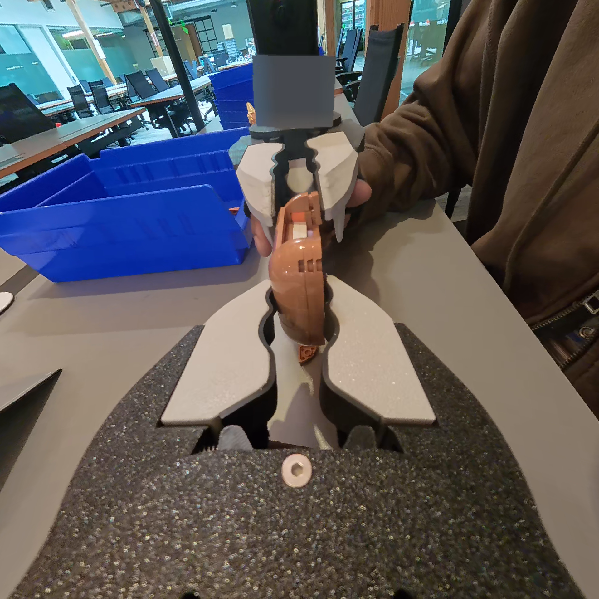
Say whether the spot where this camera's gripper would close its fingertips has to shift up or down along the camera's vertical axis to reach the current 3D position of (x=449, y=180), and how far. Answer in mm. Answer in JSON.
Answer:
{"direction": "up", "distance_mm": 142}

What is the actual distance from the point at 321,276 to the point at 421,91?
32.2 cm

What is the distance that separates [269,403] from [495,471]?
0.055 m

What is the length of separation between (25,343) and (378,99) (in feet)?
3.390

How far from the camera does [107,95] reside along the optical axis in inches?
168.56

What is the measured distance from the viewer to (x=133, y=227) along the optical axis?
265mm

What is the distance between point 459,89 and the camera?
0.879ft

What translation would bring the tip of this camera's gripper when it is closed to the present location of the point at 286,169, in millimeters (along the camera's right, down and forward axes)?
(-8, -80, 29)

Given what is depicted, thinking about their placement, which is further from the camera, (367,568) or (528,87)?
(528,87)

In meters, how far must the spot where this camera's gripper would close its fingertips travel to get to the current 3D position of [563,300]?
0.193

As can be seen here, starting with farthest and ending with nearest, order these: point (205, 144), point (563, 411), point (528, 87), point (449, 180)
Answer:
1. point (205, 144)
2. point (449, 180)
3. point (528, 87)
4. point (563, 411)

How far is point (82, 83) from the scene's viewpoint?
4.338 metres

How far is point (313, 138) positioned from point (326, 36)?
5772 millimetres

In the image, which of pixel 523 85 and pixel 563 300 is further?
pixel 523 85

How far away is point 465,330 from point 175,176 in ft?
1.520

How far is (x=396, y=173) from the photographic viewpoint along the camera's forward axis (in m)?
0.289

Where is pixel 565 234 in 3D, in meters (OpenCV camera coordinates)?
(0.184, -0.045, 0.174)

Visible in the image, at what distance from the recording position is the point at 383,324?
94 millimetres

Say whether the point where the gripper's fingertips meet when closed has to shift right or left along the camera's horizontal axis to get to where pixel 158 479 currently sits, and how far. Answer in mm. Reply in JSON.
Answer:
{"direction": "left", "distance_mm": 26}

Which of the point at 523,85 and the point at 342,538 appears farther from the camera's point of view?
the point at 523,85

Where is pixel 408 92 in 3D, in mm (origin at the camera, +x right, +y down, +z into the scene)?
(1438, -2722, 3305)

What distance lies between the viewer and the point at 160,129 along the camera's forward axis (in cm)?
389.6

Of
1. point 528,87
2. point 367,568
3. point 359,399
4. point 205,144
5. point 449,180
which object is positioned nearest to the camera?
point 367,568

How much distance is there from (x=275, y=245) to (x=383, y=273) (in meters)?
0.187

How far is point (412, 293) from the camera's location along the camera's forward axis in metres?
0.239

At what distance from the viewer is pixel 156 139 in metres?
3.775

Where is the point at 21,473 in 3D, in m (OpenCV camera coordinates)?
(-0.193, 0.121, 0.175)
